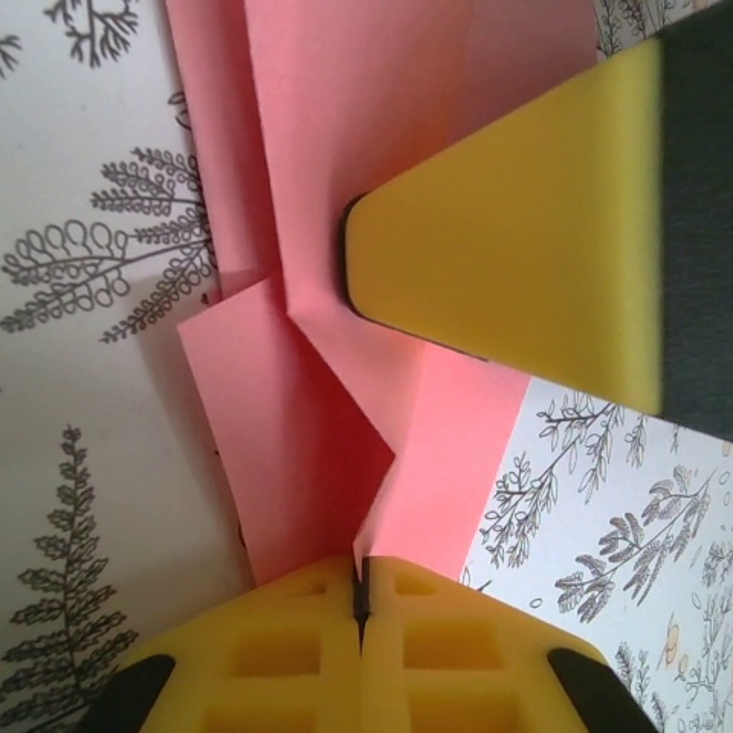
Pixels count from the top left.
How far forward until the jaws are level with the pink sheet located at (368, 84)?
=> 2.6 centimeters
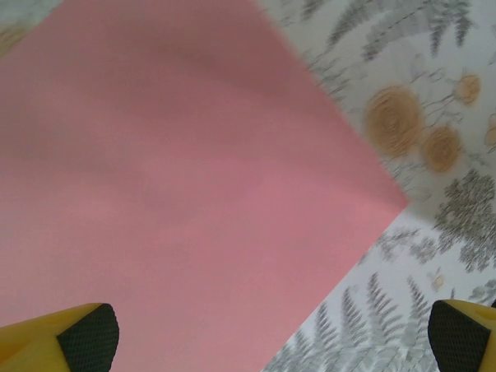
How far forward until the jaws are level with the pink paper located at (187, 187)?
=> 7.1 centimeters
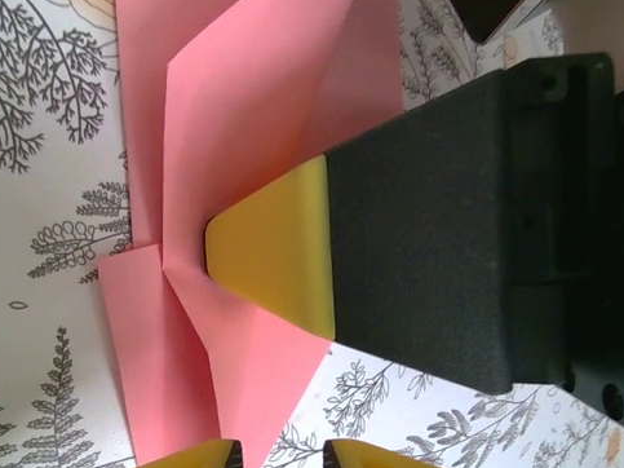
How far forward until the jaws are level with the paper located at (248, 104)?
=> 6.4 centimeters
